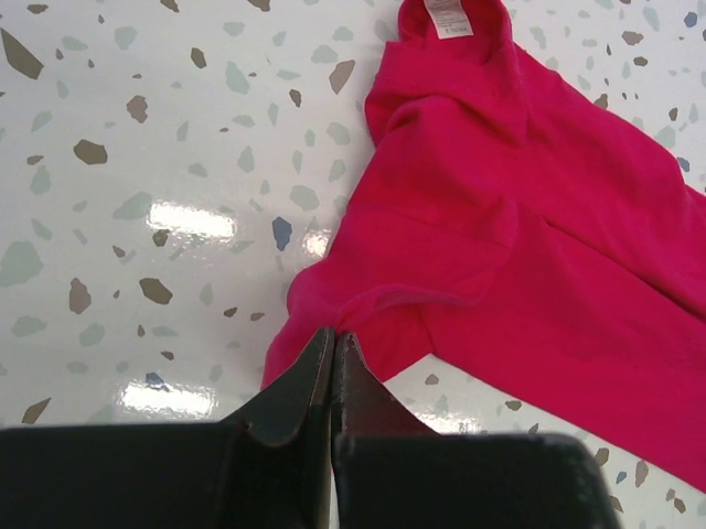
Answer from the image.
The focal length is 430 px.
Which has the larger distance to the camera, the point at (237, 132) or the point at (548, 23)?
the point at (548, 23)
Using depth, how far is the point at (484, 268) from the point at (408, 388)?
4 inches
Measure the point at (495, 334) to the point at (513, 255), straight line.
2 inches
